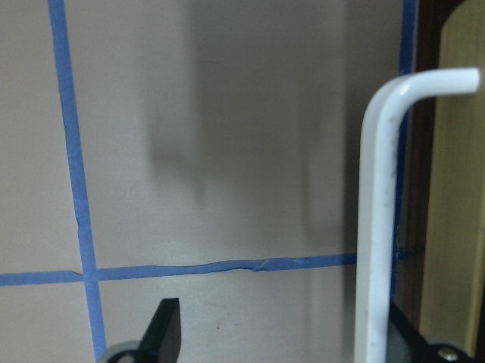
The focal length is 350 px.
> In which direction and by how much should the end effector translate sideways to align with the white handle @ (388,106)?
About 1.8 in right, I think.
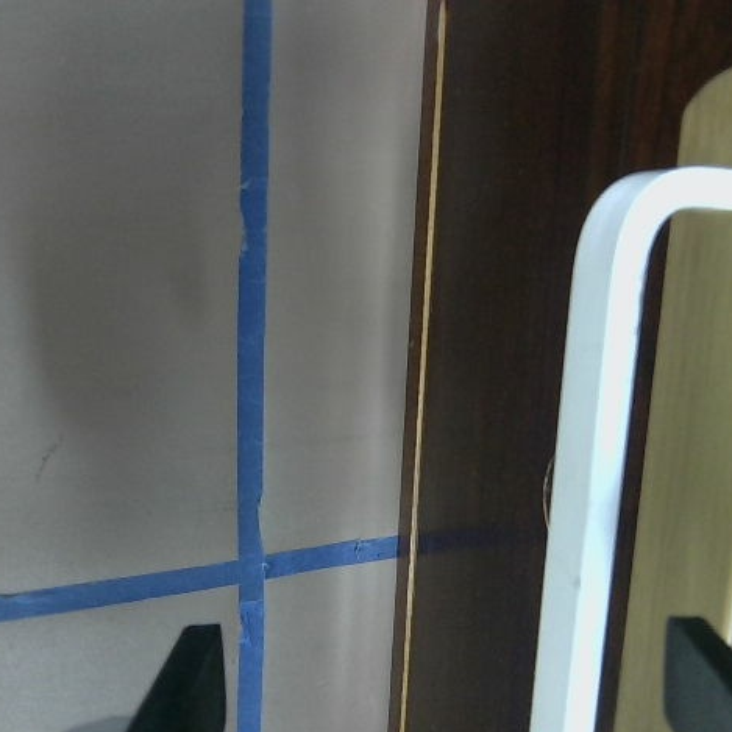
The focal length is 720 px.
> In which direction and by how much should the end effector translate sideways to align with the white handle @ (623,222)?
About 1.2 in right, I think.
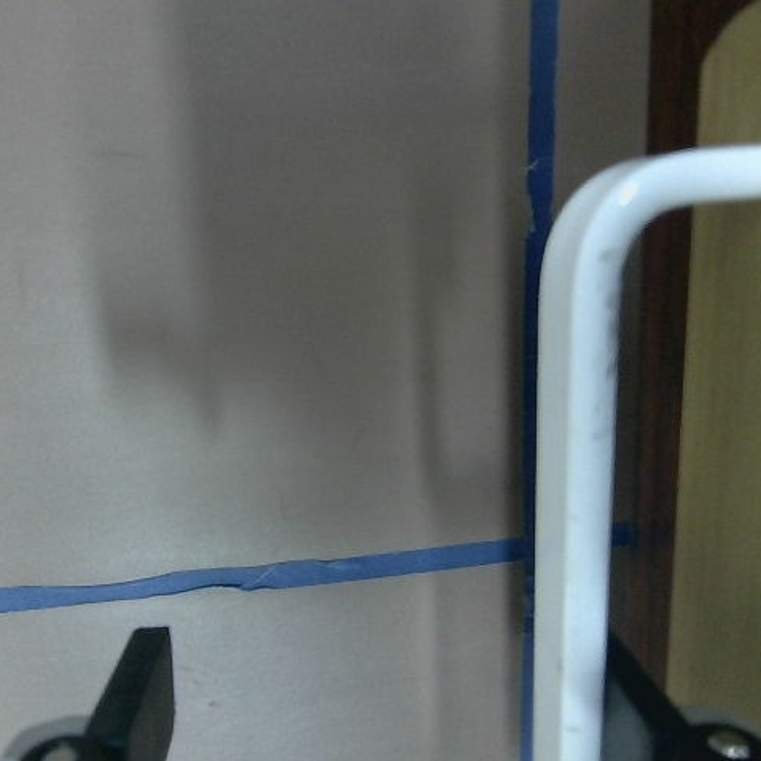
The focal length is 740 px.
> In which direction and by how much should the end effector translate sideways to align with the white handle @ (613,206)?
About 1.8 in right, I think.
